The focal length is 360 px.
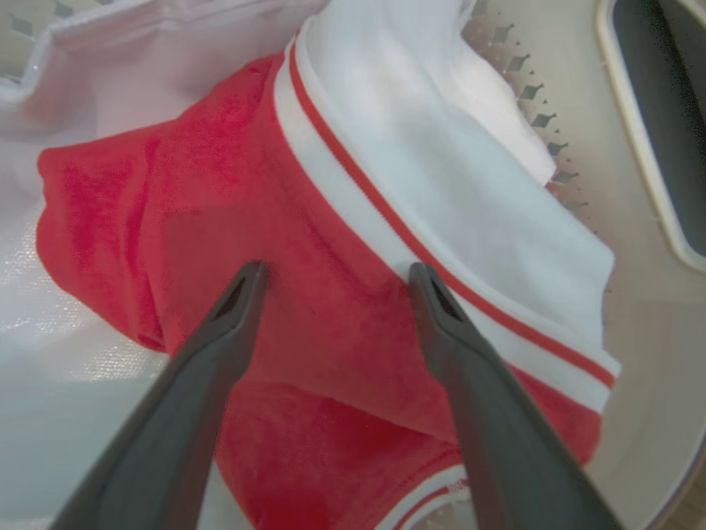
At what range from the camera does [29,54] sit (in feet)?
0.307

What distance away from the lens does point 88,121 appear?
4.79 inches

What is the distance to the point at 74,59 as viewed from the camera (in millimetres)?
103

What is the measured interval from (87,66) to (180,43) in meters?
0.032

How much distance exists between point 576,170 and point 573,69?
0.039 metres

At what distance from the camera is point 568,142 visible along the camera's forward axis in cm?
14.7

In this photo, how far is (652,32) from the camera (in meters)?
0.111

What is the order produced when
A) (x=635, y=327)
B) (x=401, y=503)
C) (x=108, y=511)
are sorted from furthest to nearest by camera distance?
1. (x=635, y=327)
2. (x=401, y=503)
3. (x=108, y=511)

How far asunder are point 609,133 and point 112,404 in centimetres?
22.6

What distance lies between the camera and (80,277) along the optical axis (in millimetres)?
116

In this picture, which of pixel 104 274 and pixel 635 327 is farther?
pixel 635 327

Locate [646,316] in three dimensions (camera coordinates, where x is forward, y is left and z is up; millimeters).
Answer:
(145, -114, -20)

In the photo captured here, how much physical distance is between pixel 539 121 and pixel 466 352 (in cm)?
11.8

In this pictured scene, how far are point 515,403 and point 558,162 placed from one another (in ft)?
0.402

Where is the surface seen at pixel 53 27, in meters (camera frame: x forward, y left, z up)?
(0.092, 0.086, 0.069)

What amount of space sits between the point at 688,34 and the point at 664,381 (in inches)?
4.67

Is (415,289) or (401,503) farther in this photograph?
(401,503)

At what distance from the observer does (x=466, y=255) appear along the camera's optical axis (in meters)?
0.109

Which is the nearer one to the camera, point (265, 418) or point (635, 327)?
point (265, 418)

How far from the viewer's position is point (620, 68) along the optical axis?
122mm

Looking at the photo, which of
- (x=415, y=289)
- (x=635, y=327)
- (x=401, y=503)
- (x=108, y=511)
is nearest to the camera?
(x=108, y=511)

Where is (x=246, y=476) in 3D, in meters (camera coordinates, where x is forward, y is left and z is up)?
(0.129, 0.038, -0.077)

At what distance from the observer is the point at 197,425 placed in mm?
65
